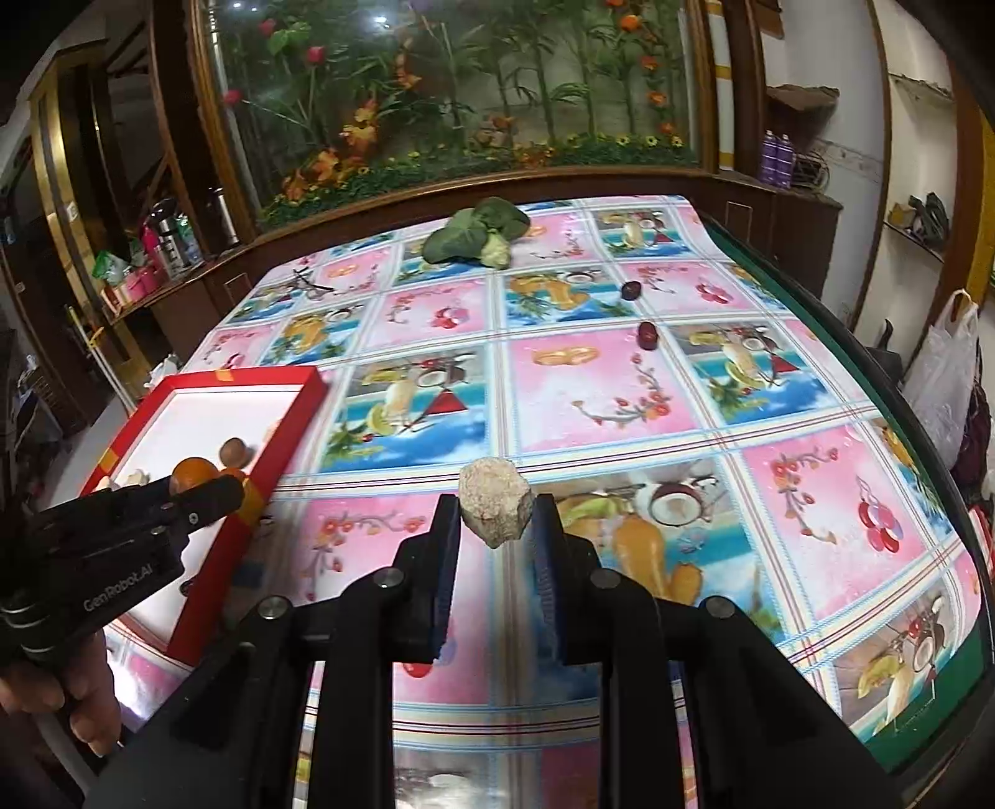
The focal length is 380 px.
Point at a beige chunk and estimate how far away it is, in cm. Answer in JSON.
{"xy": [496, 501], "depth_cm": 11.5}
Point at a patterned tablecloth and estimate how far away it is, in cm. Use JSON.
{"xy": [597, 386], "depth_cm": 26.6}
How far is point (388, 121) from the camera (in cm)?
95.3
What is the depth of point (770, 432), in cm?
20.8
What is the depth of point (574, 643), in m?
0.062
